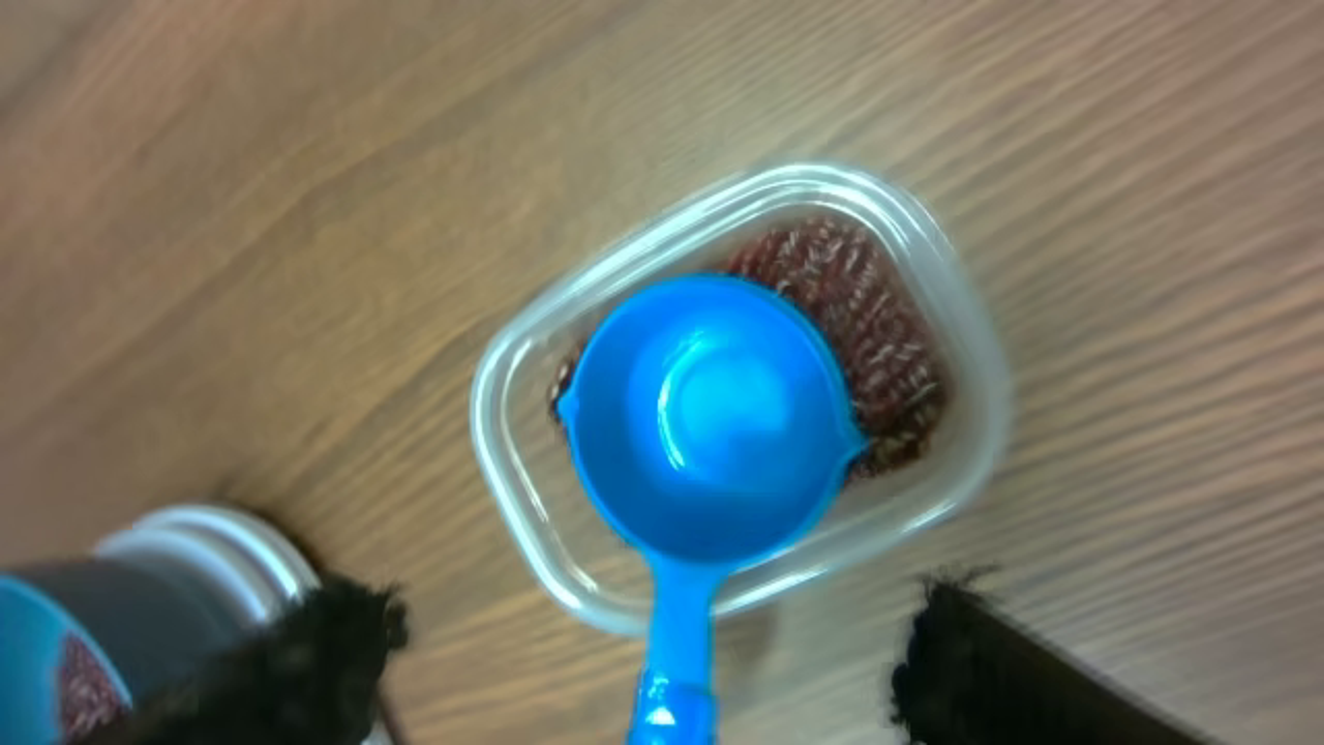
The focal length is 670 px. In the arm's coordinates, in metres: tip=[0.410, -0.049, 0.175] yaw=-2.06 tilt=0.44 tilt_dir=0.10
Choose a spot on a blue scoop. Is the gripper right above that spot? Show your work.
Blue scoop: at (706, 402)
Where the gripper would land: (757, 449)
Offset right in the picture ≈ -0.019 m
Offset up in the picture ≈ 0.014 m
Picture right, in the arm's axes = (cos(yaw), sin(yaw)) = (cos(-2.06), sin(-2.06)) = (-0.470, -0.883)
Picture up, in the arm's axes = (-sin(yaw), cos(yaw)) = (0.883, -0.470)
Move = offset right * picture right + offset up * picture up = -0.019 * (-0.470, -0.883) + 0.014 * (0.883, -0.470) = (0.021, 0.010) m
New position = tip + move = (0.410, -0.049) + (0.021, 0.010) = (0.431, -0.039) m
Length of the move = sqrt(0.021^2 + 0.010^2) = 0.023 m
Lined up (within 0.02 m)? 0.023 >= 0.02, so no
